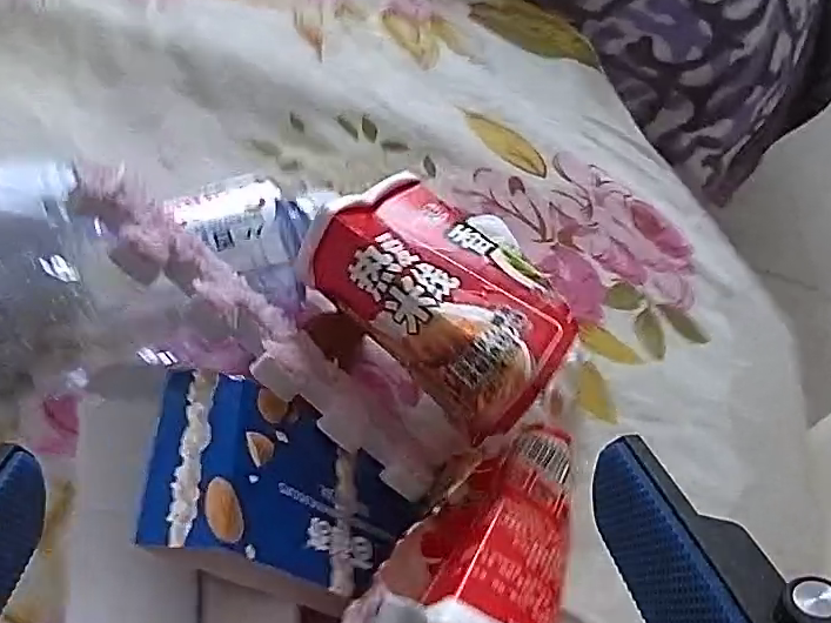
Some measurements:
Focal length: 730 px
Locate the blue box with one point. [270, 501]
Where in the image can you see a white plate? I don't see a white plate.
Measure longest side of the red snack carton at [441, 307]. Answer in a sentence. Measured along its longest side, the red snack carton at [441, 307] is about 8.3 cm.
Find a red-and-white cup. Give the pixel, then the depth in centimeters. [506, 571], 17.7 cm
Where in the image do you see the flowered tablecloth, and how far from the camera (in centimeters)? [124, 66], 34.2 cm
